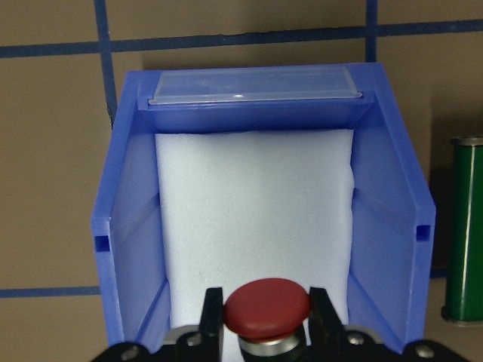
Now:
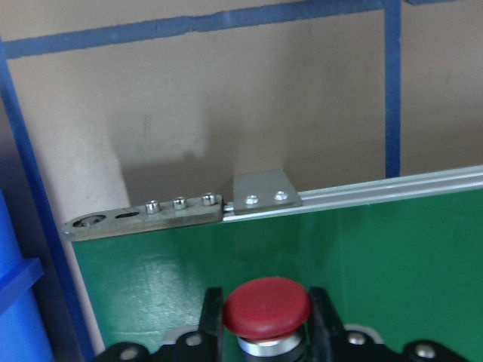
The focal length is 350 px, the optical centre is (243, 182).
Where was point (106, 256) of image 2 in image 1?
out of view
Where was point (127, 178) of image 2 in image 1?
[433, 126]
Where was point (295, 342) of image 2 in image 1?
moved
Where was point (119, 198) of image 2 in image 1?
[424, 141]
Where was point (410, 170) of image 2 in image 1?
out of view
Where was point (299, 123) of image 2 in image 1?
out of view
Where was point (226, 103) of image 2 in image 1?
out of view
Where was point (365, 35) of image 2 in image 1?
out of view
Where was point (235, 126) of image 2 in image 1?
out of view
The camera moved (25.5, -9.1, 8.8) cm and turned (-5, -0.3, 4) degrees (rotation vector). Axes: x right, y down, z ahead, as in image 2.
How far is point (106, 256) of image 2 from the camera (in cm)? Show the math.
Same point in image 1: out of view, so can't triangulate
Estimated depth ≈ 17.5 cm
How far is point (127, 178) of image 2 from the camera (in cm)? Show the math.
Same point in image 1: (433, 126)
Lens distortion: small
Without the rotation = (433, 126) rotated by (5, 0.3, -4) degrees = (434, 80)
Shift in x = 434 - 127 = 307 px
Pixels from centre = 434 - 243 = 191 px
Depth = (focal length * move right - pixels from centre * move ahead) / shift = (350 * 25.5 - 191 * 8.8) / 307 = (8925 - 1680.8) / 307 = 7244.2 / 307 = 23.6 cm
